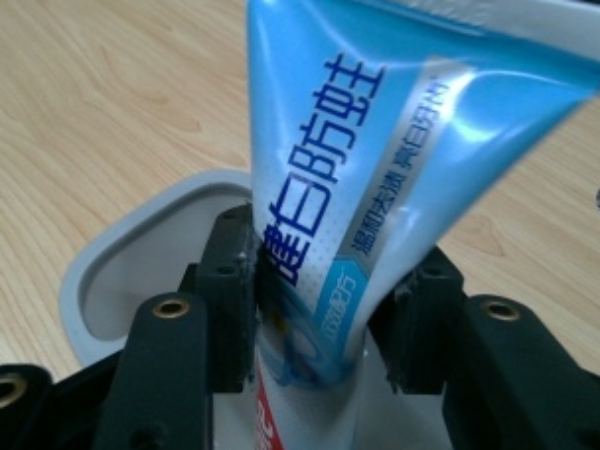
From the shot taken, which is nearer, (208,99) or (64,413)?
(64,413)

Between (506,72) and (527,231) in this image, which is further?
(527,231)

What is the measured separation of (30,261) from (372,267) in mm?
248

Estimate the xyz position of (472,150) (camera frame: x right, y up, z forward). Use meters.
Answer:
(0.028, 0.012, 0.071)

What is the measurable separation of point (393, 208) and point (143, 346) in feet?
0.153

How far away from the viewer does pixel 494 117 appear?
6.9 centimetres

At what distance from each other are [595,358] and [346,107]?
0.231 meters

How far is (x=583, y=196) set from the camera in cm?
28.7

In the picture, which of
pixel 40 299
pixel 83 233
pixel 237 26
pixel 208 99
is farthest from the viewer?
pixel 237 26

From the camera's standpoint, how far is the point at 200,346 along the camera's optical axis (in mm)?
63

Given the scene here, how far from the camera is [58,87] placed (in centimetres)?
33.3

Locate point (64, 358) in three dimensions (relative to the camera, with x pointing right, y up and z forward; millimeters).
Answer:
(-126, -71, 221)

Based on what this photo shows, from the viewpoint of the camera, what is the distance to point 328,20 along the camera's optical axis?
7.2 cm

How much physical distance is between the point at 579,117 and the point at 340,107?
12.82 inches

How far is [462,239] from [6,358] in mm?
268

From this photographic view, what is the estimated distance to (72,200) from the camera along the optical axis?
0.275 metres

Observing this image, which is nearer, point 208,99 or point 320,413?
point 320,413

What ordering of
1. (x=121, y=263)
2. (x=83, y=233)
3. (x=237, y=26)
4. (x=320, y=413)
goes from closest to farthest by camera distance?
(x=320, y=413), (x=121, y=263), (x=83, y=233), (x=237, y=26)

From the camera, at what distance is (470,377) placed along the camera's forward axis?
66 mm

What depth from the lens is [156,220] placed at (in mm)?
139

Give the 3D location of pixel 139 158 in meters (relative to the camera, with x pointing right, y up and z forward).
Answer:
(-0.113, 0.046, 0.295)

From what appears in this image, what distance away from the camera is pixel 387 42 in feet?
0.234

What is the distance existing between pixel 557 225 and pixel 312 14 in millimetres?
258
